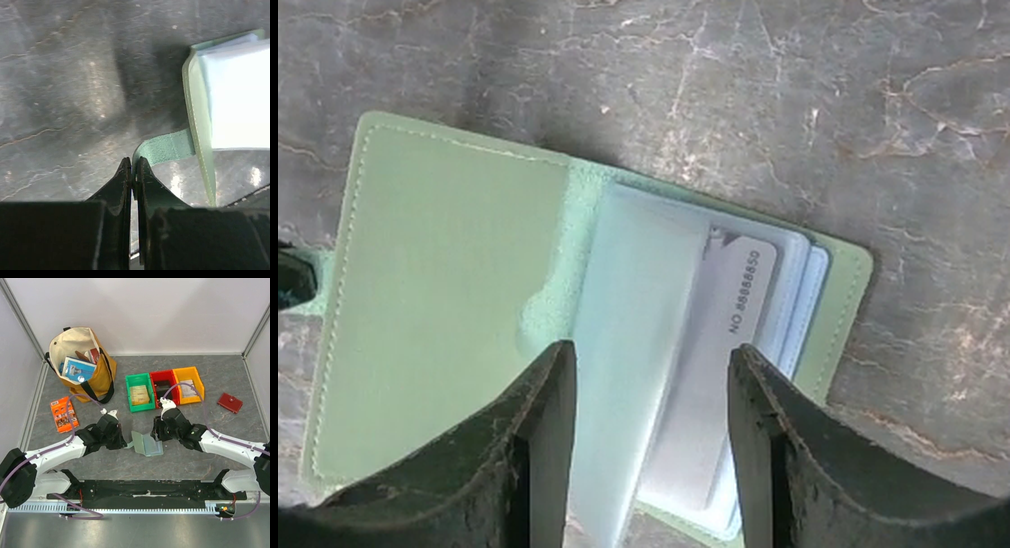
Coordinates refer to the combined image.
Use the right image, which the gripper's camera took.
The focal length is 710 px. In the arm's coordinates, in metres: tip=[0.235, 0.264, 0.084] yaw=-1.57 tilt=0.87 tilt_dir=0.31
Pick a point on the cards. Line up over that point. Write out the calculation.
Cards: at (749, 315)
Going straight down, the gripper lands at: (723, 323)
Error right in the image ≈ 0.007 m
Error up in the image ≈ 0.002 m
Image right, in the arm's axes = (cos(yaw), sin(yaw)) = (cos(-1.57), sin(-1.57)) = (0.001, -1.000)
Image up, in the arm's axes = (-sin(yaw), cos(yaw)) = (1.000, 0.001)
Move = error right × image right + error up × image up = 0.007 × (0.001, -1.000) + 0.002 × (1.000, 0.001) = (0.002, -0.007) m
Target = tip + move = (0.235, 0.264) + (0.002, -0.007) = (0.237, 0.257) m
Distance to move = √(0.002² + (-0.007)²) = 0.007 m
Already lined up (within 0.02 m)? 0.007 < 0.02, so yes
